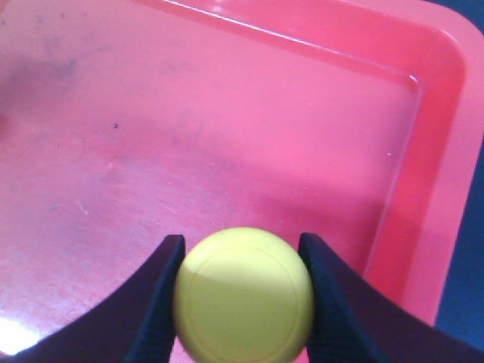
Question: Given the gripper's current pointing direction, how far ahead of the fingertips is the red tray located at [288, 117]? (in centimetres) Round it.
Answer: ~11 centimetres

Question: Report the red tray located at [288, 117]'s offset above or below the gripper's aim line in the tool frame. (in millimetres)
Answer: 22 millimetres up

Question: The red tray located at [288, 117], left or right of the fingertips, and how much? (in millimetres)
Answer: 28 millimetres to the right

